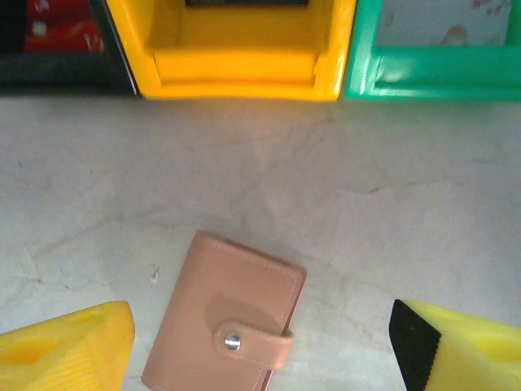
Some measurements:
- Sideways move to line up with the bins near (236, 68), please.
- 0.5 in to the left
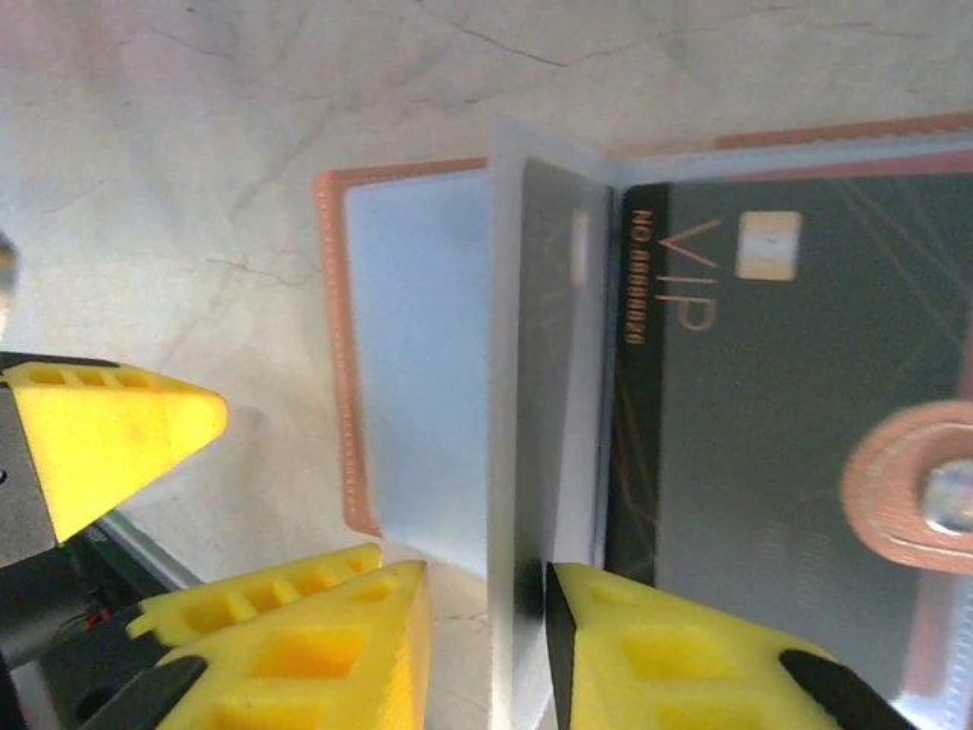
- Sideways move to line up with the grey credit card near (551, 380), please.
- 0.4 in to the right
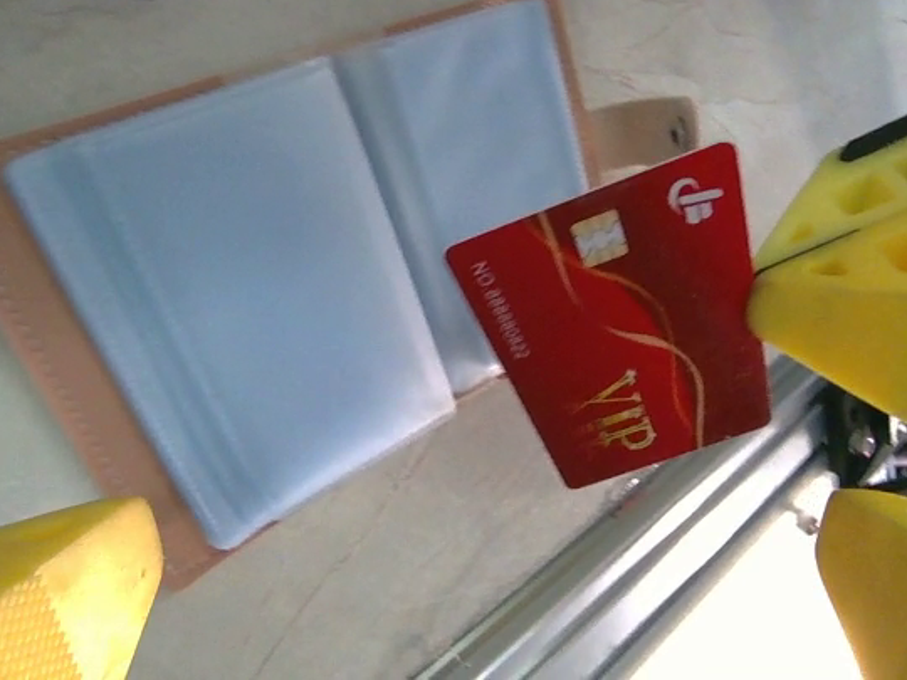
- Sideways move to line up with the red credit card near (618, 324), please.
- 1.1 in to the right
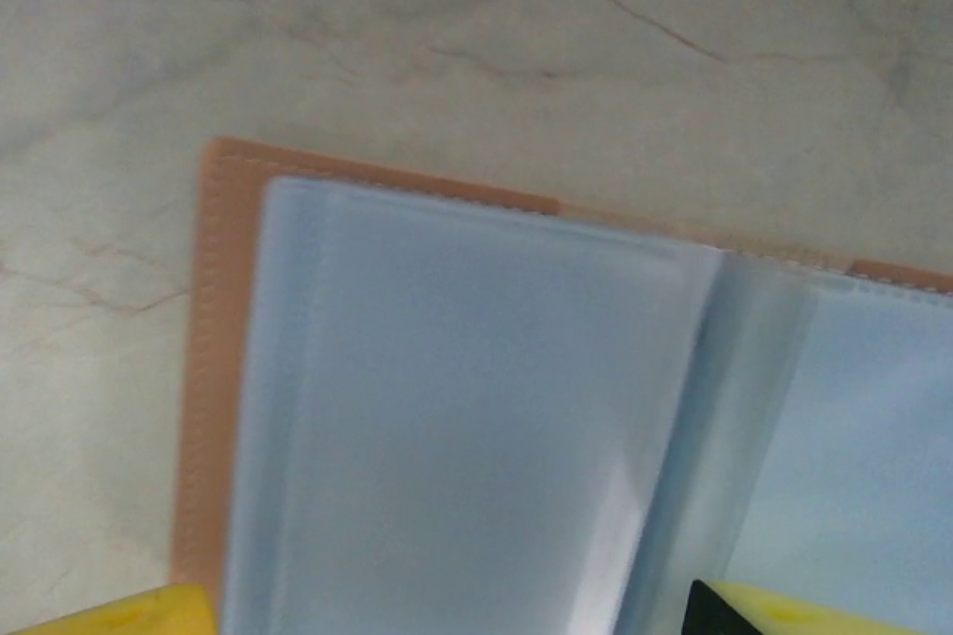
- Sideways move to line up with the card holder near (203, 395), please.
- 1.8 in to the left
